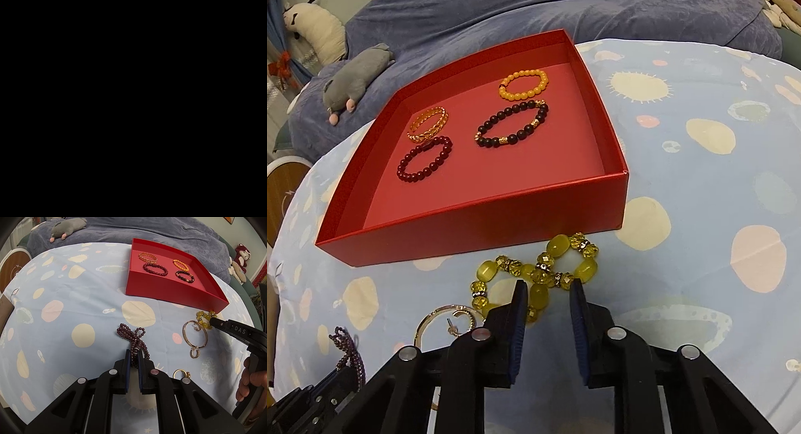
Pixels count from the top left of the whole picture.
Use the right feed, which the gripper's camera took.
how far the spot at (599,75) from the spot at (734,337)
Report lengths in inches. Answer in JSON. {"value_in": 10.3}
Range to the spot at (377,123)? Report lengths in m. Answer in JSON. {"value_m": 0.238}
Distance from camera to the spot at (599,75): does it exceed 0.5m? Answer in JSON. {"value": false}
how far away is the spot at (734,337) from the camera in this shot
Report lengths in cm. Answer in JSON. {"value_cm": 8.3}
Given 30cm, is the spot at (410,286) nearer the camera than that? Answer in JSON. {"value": true}
